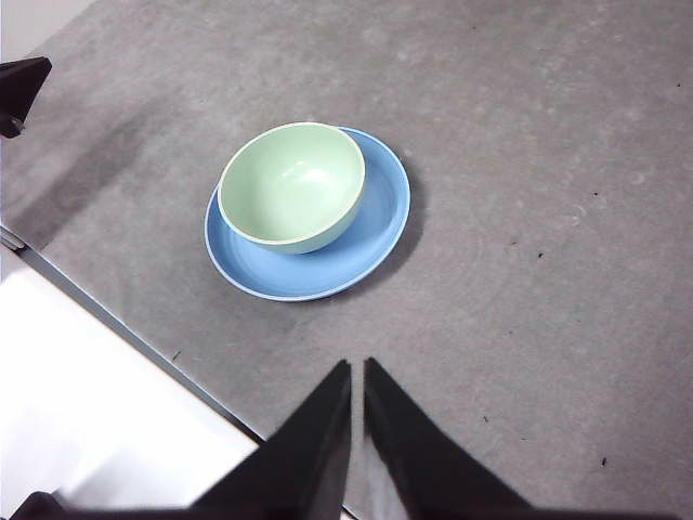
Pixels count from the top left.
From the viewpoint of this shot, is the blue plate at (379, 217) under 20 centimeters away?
No

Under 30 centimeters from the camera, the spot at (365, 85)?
No

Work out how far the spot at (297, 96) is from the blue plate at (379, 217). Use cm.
20.8

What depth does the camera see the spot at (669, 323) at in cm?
37.2

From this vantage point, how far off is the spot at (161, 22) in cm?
69.7

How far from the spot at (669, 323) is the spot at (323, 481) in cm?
38.0

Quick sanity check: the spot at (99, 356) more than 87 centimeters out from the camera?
No

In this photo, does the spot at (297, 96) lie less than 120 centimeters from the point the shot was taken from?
Yes

